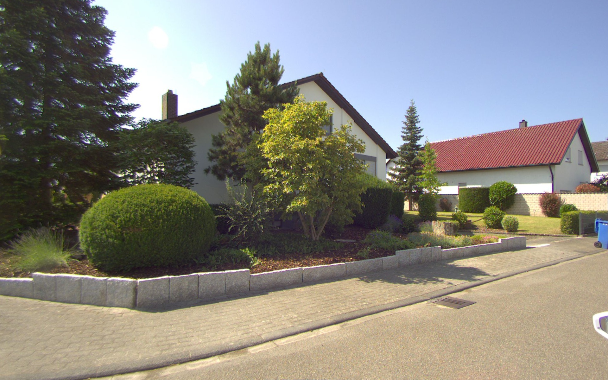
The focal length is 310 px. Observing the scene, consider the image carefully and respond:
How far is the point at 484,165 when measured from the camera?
2845cm

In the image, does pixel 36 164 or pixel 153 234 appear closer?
pixel 153 234

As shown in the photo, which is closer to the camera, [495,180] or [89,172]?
[89,172]

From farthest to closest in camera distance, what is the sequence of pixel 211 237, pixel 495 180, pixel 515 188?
pixel 515 188, pixel 495 180, pixel 211 237

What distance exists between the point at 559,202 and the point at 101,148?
26.5 metres

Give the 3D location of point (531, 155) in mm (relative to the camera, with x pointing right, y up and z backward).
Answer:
(18744, 2941, -25980)

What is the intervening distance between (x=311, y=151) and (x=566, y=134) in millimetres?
29014

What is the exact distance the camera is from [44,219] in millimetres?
8613

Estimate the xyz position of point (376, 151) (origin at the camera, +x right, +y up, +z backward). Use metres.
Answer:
(4.50, 2.52, -19.85)

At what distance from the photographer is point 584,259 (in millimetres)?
7896

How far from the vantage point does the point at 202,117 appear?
1233 centimetres

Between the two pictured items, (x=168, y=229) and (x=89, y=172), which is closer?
(x=168, y=229)

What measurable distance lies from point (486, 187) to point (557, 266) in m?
20.5

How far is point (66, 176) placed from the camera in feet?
33.9

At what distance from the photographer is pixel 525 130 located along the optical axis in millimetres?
29703

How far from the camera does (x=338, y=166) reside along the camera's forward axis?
7.47 m

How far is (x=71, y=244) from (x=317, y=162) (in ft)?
20.1

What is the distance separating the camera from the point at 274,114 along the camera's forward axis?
802 centimetres

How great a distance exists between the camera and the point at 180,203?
226 inches

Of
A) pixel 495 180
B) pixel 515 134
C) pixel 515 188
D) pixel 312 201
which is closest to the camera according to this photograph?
pixel 312 201

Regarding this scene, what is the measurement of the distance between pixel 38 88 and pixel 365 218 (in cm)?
1166

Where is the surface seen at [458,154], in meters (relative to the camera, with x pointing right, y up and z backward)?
(15.73, 3.81, -32.24)

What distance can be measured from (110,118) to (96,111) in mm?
1033
